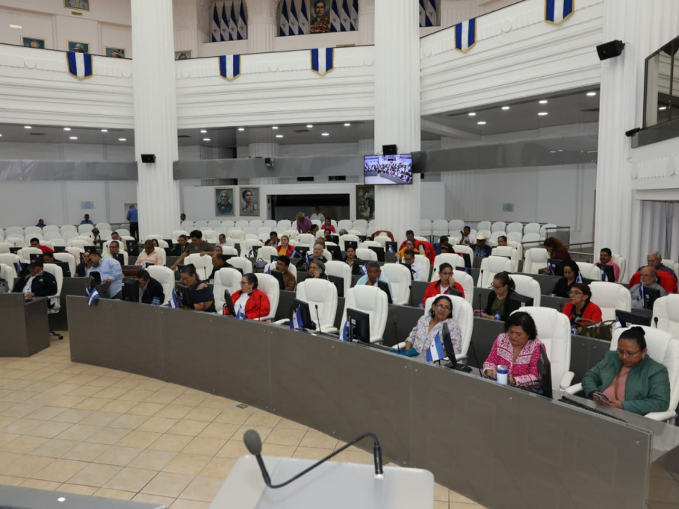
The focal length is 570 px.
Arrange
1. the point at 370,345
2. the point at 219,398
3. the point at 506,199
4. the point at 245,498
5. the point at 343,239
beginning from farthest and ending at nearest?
the point at 506,199 → the point at 343,239 → the point at 219,398 → the point at 370,345 → the point at 245,498

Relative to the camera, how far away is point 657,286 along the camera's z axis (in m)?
7.63

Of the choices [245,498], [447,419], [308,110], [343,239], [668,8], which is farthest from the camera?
[308,110]

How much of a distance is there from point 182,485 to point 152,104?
47.1 ft

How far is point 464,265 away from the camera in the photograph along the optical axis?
9.64m

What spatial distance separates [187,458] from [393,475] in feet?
11.0

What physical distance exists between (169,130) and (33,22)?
10.6 m

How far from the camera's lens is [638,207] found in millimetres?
9947

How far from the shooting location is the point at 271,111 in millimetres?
17178

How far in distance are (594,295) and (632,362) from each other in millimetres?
2472

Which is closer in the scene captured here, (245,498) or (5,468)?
(245,498)

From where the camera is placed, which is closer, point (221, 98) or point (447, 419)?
point (447, 419)

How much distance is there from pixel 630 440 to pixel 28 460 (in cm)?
479

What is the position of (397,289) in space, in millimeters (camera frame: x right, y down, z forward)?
(850, 518, 8270)

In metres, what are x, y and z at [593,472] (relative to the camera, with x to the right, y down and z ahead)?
(1.46, 1.26, 3.26)

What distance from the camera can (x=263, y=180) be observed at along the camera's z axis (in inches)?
942

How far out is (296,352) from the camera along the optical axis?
18.1 ft

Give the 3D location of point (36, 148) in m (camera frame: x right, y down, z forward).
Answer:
(-12.12, -4.23, 22.61)

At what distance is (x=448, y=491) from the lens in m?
4.34

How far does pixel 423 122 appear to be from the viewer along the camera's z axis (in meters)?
16.8

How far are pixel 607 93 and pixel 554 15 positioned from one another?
117 inches

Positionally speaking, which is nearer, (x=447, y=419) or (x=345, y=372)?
(x=447, y=419)

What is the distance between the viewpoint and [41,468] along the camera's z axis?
483cm
